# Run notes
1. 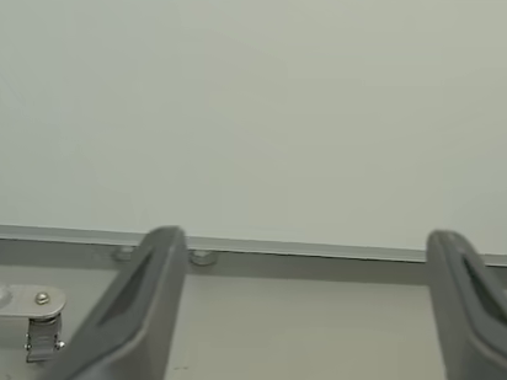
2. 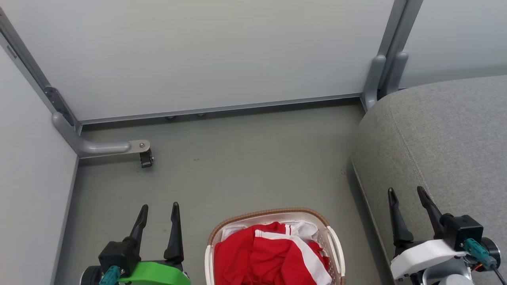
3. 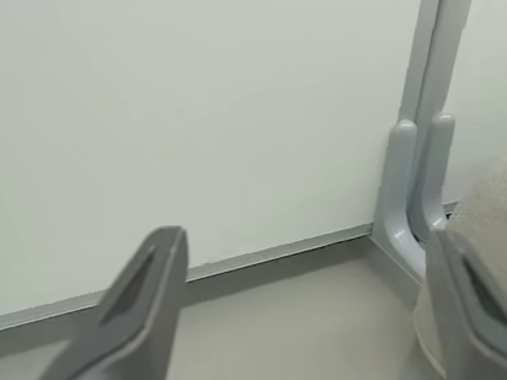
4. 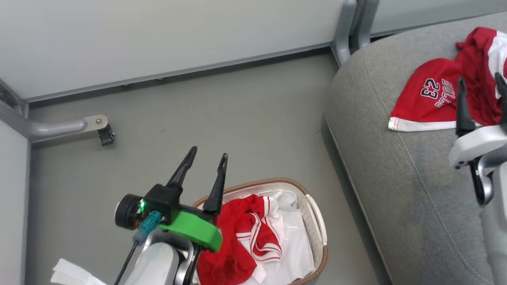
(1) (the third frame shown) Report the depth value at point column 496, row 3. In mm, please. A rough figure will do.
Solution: I'd estimate 769 mm.
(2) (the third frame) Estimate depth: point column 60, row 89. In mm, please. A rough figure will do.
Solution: Close to 607 mm.
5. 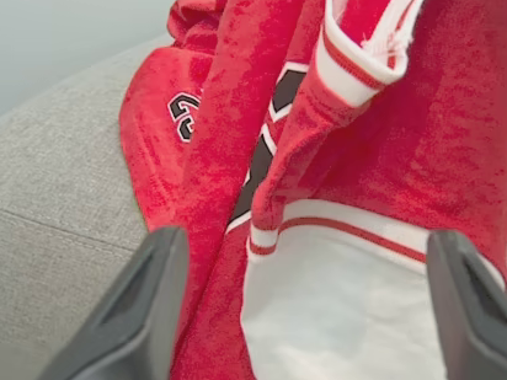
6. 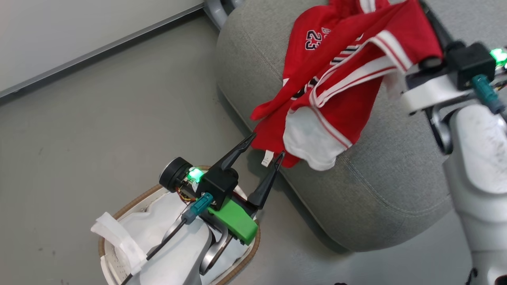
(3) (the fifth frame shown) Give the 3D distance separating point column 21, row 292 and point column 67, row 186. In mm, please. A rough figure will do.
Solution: 65 mm
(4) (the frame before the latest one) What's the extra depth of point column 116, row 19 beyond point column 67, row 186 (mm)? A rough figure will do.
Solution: 588 mm farther.
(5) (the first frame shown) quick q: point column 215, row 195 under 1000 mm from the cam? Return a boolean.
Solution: true
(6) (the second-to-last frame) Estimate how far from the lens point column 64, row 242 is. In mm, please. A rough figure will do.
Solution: Roughly 335 mm from the viewpoint.
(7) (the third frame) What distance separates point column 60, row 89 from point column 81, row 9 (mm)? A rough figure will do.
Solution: Approximately 78 mm.
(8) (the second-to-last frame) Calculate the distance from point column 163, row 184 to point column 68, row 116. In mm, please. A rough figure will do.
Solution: Around 107 mm, point to point.
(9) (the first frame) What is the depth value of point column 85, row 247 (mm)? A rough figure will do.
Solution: Looks like 802 mm.
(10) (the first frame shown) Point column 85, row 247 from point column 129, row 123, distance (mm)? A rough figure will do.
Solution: About 183 mm.
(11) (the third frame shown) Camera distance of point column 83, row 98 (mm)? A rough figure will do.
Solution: I'd say 621 mm.
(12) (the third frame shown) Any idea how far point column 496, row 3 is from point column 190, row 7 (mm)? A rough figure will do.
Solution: It comes to 398 mm.
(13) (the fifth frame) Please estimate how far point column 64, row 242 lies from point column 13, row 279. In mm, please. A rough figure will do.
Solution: Looks like 42 mm.
